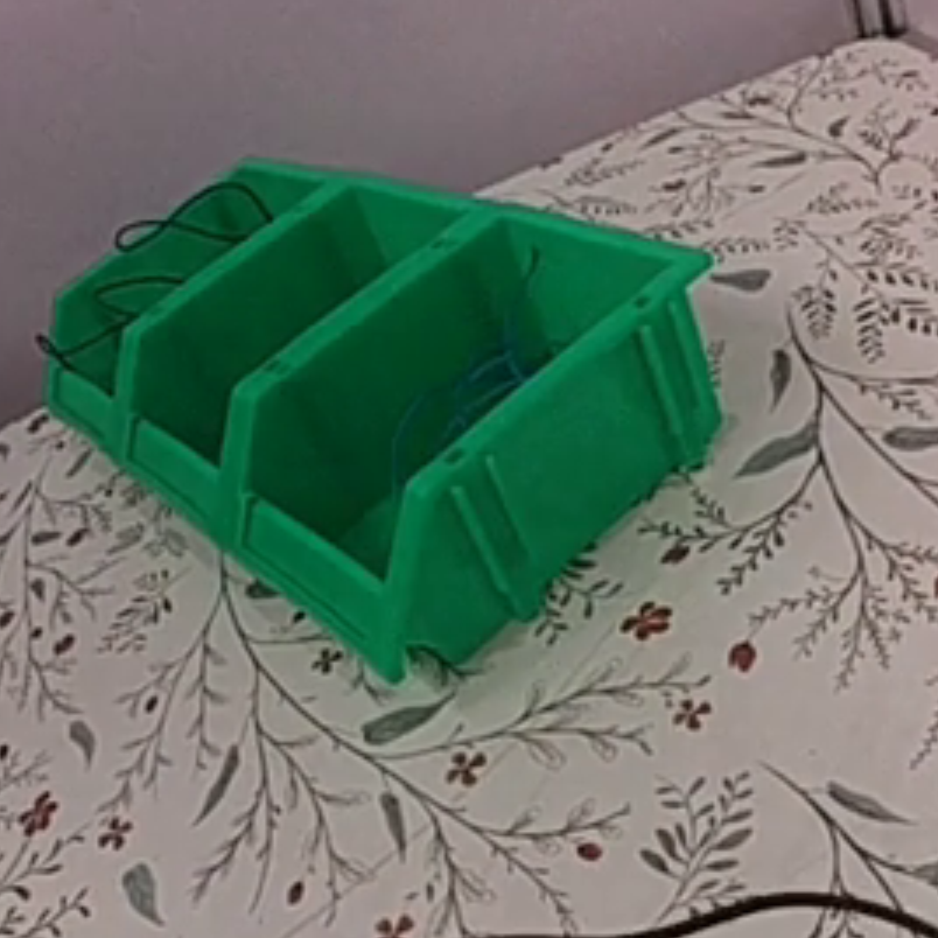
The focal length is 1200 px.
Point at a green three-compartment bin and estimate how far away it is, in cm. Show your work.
Location: (400, 393)
Edge pixels: (237, 555), (518, 206)
Size in pixels = √((518 − 237)² + (555 − 206)²) = 448 px
Actual size ≈ 18.3 cm
Depth = focal length × actual size ÷ size in pixels = 1200 × 18.3 ÷ 448 = 49.0 cm
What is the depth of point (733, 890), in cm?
32.5
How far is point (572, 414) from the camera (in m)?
0.40
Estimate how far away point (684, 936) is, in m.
0.32
